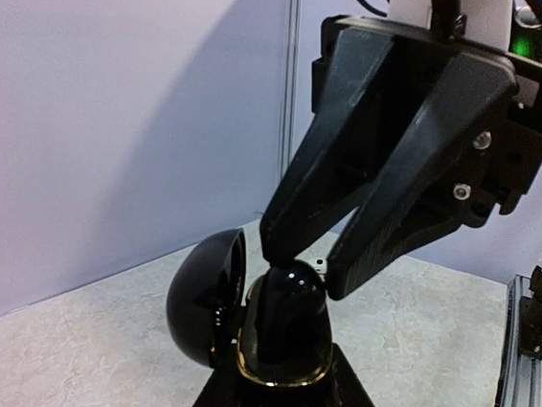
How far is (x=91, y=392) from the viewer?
34.3cm

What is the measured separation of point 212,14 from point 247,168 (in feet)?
1.38

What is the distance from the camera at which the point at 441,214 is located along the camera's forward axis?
10.5 cm

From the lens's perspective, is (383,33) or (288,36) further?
(288,36)

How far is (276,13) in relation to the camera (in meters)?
0.83

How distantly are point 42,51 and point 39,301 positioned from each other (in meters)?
0.46

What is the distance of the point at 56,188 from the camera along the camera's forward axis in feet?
1.66

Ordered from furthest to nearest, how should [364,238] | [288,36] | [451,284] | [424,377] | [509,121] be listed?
[288,36] → [451,284] → [424,377] → [509,121] → [364,238]

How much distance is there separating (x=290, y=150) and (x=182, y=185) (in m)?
0.39

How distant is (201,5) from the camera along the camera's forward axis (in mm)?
637

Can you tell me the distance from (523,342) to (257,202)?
0.78m

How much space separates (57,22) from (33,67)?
8.9 cm

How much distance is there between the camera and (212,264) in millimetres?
85

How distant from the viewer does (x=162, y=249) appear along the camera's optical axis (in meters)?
0.74

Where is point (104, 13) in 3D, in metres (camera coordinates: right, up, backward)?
(-0.312, 0.347, -0.481)

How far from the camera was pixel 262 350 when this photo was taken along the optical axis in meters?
0.07

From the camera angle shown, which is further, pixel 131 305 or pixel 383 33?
pixel 131 305

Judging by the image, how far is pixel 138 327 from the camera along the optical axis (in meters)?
0.49

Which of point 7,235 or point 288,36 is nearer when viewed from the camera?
point 7,235

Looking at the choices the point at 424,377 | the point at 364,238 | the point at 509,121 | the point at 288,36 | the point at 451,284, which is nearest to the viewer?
the point at 364,238

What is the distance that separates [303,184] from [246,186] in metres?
0.84

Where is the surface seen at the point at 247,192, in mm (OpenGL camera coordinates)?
(-67, 30, -930)

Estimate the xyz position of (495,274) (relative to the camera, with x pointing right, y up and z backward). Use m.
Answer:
(0.564, -0.186, -0.678)
